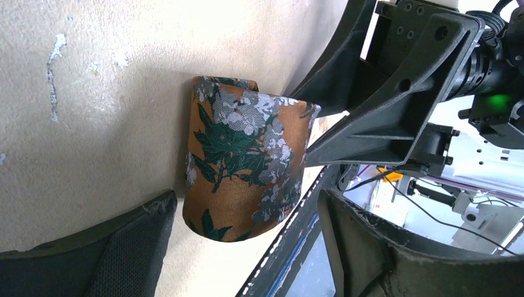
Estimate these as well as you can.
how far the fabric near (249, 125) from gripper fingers 4.9 cm
